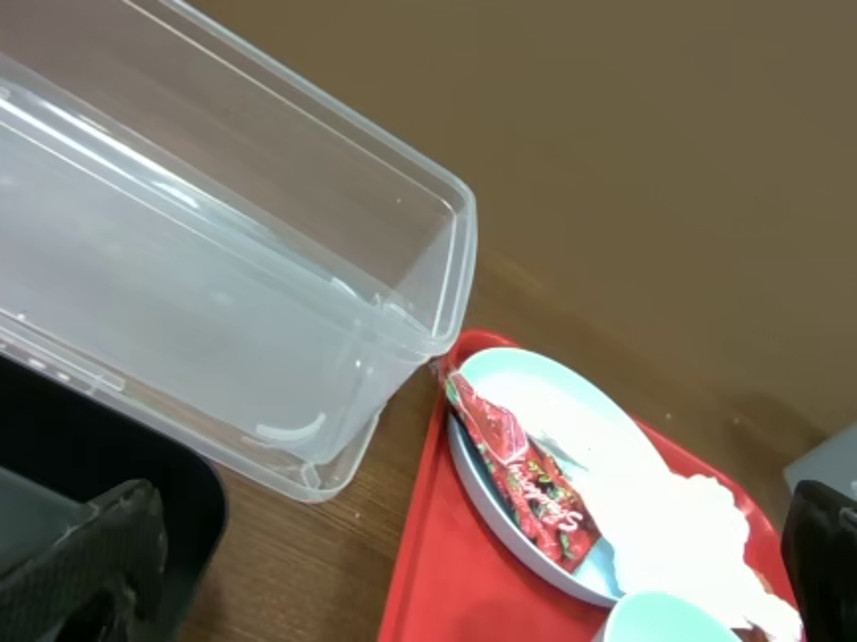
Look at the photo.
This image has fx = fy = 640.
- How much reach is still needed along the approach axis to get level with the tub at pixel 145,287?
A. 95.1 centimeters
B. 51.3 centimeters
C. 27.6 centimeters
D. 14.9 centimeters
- D
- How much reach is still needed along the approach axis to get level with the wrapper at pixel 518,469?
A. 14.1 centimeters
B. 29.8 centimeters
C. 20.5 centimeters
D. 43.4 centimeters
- C
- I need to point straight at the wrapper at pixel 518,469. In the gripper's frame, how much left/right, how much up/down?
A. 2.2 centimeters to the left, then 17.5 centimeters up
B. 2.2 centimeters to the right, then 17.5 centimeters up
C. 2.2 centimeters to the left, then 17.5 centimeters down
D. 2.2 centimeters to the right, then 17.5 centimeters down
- D
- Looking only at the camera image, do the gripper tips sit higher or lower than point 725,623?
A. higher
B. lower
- A
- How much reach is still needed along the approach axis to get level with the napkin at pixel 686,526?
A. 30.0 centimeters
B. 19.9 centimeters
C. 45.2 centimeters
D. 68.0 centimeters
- B
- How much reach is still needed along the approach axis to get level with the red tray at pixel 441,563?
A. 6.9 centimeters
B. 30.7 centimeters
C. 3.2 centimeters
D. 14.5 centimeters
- D
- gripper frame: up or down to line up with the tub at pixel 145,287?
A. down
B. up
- A
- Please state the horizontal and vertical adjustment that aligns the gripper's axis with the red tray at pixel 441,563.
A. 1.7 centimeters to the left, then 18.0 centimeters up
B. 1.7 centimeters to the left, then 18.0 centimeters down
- B
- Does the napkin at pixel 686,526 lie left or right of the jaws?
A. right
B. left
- A
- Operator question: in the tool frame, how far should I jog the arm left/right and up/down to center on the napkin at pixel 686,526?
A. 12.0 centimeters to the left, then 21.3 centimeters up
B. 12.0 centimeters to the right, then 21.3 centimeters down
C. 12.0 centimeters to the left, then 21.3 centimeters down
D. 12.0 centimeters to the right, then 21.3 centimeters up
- B
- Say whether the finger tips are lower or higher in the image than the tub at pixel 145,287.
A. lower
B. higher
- A
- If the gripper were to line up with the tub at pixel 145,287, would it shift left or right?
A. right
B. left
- B
